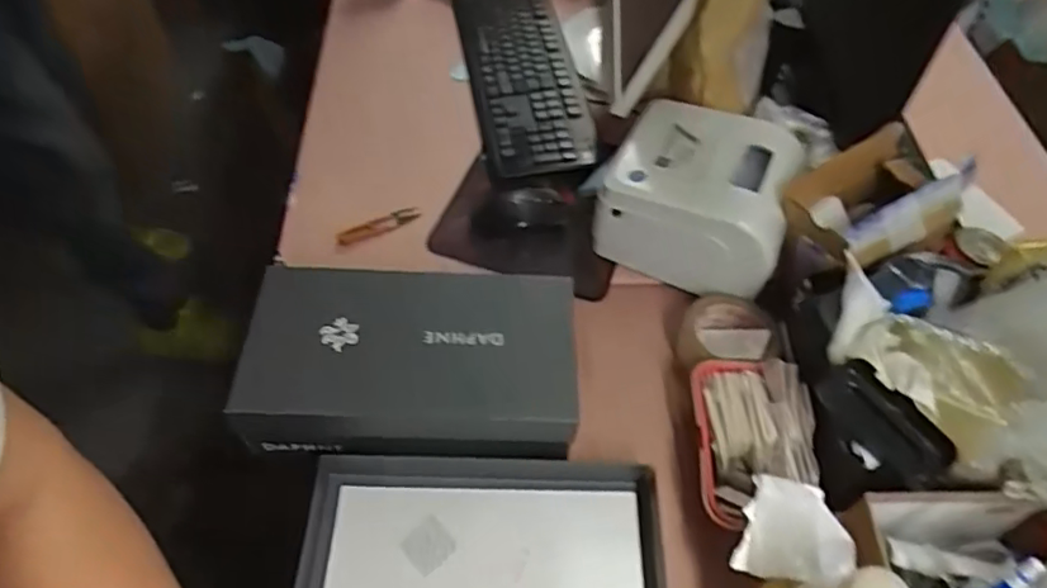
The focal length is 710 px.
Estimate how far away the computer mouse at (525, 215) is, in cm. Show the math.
Opposite edges: (471, 218), (569, 204)
Physical span ~ 11.6 cm
Span in pixels = sqrt((569 - 471)**2 + (218 - 204)**2) = 99 px
Depth = focal length * physical span / span in pixels = 710 * 11.6 / 99 = 83.2 cm
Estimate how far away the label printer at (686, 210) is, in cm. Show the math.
Opposite edges: (603, 171), (786, 221)
Physical span ~ 21.4 cm
Span in pixels = sqrt((786 - 603)**2 + (221 - 171)**2) = 190 px
Depth = focal length * physical span / span in pixels = 710 * 21.4 / 190 = 80.0 cm
